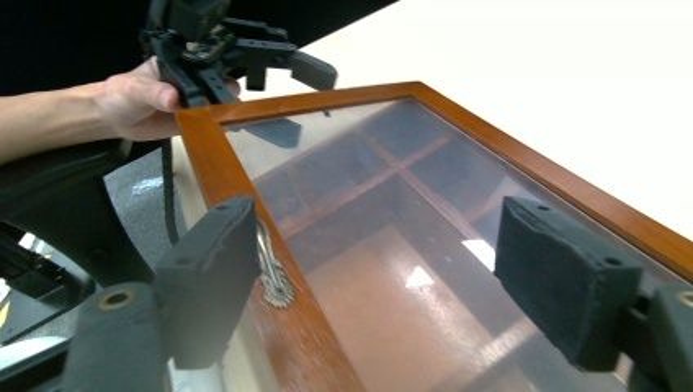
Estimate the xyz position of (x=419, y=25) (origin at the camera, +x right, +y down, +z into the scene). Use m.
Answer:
(0.104, -0.241, 0.501)

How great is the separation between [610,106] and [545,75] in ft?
0.238

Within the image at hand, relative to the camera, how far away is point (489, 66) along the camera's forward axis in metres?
0.397

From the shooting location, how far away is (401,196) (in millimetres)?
215

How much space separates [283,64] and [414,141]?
0.140m

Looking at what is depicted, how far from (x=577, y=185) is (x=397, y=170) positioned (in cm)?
10.7

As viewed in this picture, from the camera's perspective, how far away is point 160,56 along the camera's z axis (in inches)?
10.14

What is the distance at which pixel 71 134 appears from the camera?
33.5cm

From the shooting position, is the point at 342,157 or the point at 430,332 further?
the point at 342,157

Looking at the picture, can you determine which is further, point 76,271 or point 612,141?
point 76,271

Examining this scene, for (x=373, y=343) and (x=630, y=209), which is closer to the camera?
(x=373, y=343)

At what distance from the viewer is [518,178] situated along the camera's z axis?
0.222 metres

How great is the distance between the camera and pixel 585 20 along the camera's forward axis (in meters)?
0.411

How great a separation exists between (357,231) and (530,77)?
291 millimetres

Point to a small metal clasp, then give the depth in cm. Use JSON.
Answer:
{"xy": [273, 276], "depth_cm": 15.1}

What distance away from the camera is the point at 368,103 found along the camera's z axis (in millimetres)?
282

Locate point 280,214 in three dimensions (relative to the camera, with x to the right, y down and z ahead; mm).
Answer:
(-35, 10, 189)

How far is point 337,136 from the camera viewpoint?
0.248 m
